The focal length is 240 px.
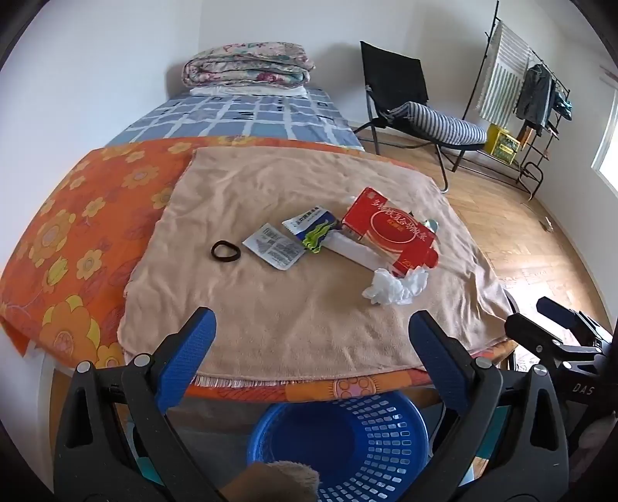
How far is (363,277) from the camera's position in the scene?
1.112 ft

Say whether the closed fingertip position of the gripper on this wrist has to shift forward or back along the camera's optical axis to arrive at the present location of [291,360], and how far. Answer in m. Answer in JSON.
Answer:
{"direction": "forward", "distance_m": 0.117}

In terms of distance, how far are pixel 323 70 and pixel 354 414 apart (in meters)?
1.97

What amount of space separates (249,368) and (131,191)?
446 millimetres

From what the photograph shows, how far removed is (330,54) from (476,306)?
1.84 meters

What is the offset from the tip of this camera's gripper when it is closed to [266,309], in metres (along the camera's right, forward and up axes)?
(-0.054, 0.152, -0.045)

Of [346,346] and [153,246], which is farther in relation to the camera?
[153,246]

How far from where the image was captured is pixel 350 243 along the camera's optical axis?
1.196 feet

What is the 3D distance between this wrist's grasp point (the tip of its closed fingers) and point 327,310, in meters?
0.17

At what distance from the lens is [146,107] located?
2.749 ft

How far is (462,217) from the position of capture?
1.13m

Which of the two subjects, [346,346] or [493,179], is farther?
[493,179]

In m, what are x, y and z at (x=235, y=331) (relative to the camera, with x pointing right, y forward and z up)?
(-0.088, 0.256, -0.102)

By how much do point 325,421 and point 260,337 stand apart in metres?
0.34

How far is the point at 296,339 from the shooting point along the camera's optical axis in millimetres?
264

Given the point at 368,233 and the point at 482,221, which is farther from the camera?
the point at 482,221

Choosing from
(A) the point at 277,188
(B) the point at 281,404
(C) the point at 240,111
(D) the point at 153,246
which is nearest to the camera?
(B) the point at 281,404

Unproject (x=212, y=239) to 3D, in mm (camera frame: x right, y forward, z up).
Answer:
(-147, 337, 7)

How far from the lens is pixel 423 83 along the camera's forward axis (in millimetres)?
1335

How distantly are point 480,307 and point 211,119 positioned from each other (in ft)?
3.34

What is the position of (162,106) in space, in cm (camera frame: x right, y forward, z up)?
(-79.3, 94.2, 74.1)

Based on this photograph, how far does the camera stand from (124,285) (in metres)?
0.27

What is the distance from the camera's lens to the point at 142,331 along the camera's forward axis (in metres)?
0.23

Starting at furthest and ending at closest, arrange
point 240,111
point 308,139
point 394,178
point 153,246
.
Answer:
point 240,111 > point 308,139 > point 394,178 > point 153,246

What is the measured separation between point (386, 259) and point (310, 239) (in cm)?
11.4

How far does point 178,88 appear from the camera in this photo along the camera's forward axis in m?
1.10

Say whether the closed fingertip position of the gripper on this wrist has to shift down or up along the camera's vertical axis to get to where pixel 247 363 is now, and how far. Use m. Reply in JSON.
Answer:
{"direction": "down", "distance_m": 0.099}
